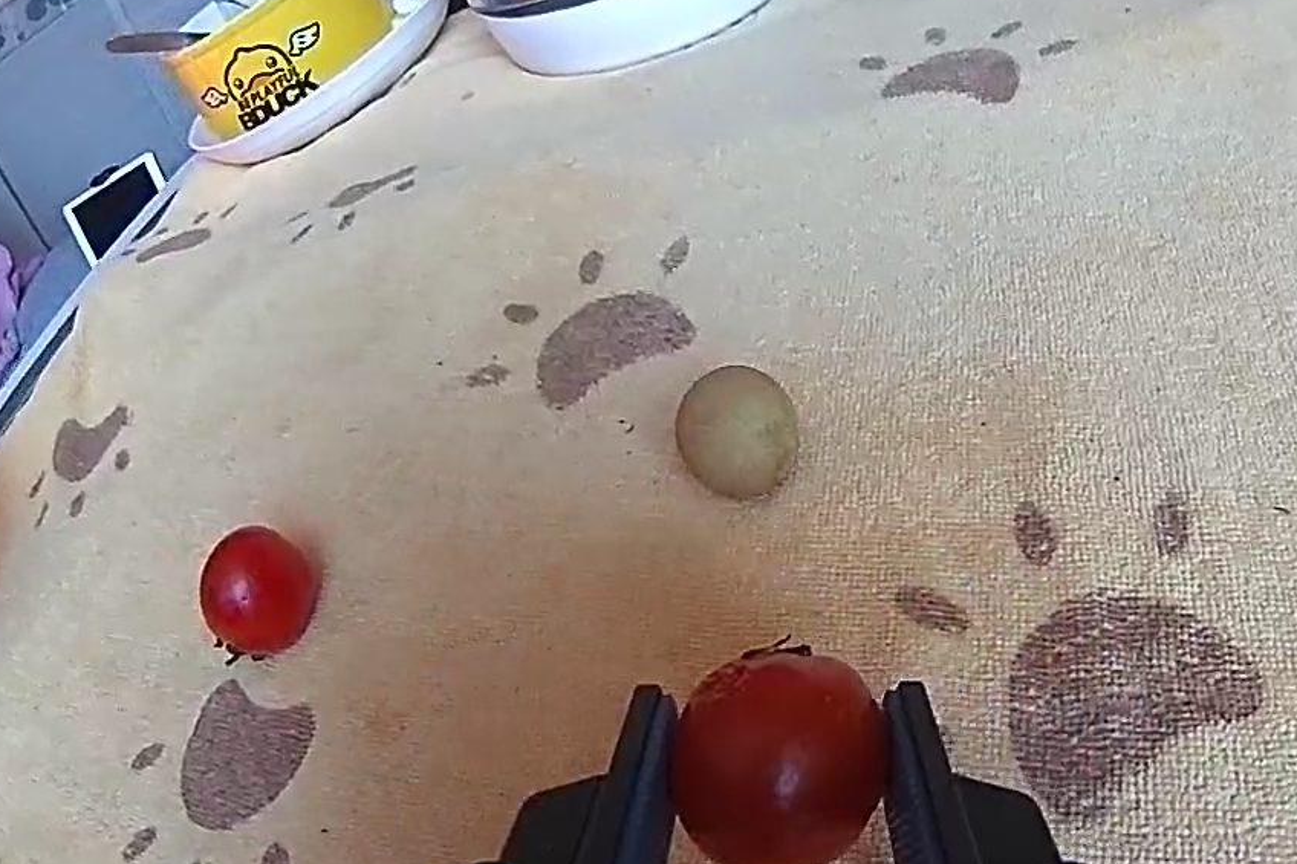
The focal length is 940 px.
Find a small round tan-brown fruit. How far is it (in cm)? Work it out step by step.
Location: (730, 419)
Edge pixels: (736, 366), (736, 499)
Span in the image = 499 - 366 = 133 px
True span: about 2.7 cm
Depth = focal length * true span / span in the image = 940 * 2.7 / 133 = 19.1 cm
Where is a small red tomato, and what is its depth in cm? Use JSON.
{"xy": [782, 743], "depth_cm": 10.9}
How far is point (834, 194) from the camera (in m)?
0.262
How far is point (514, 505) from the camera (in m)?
0.216
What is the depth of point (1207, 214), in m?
0.221
